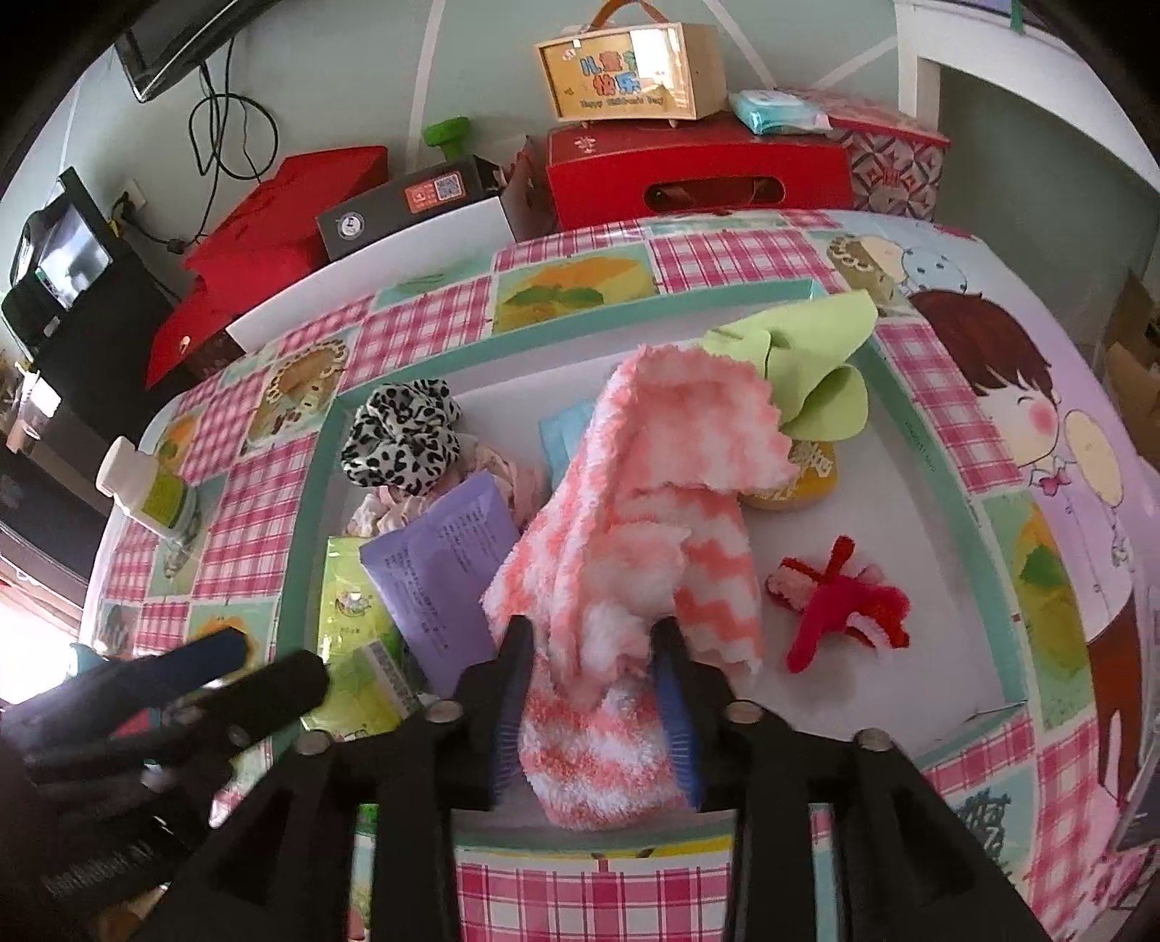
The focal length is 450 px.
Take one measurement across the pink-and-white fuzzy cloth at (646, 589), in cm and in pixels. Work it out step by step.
Real span ≈ 8.6 cm
Endpoints: (531, 523), (760, 656)
Span in the image = sqrt((760 - 531)^2 + (656 - 523)^2) = 265 px
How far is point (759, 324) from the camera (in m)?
0.182
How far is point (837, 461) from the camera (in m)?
0.176
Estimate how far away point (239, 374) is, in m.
0.365
